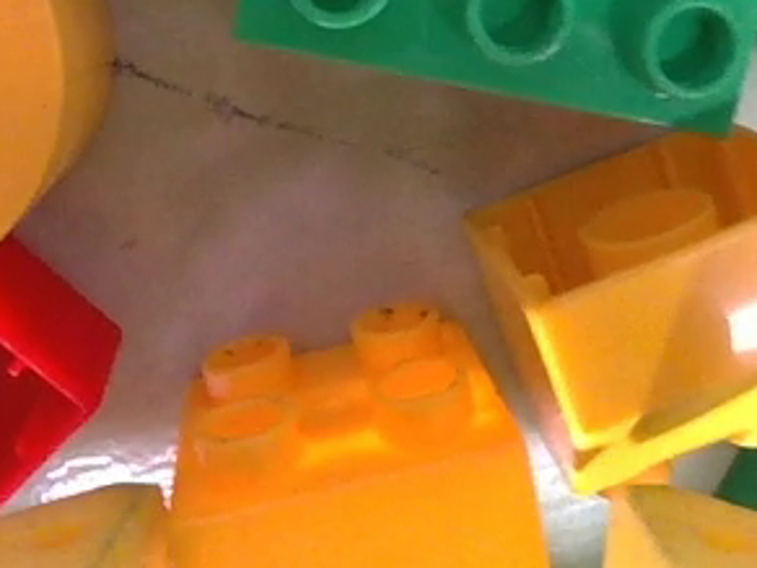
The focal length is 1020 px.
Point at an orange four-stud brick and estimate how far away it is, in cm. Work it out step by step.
Location: (353, 530)
Edge pixels: (172, 545), (527, 456)
Size in pixels = √((527 - 172)² + (545 - 456)²) = 366 px
True size ≈ 3.1 cm
Distance = focal length × true size / size in pixels = 1020 × 3.1 / 366 = 8.6 cm
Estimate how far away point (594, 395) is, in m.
0.086
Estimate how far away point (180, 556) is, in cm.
8.6
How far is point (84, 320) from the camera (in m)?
0.104
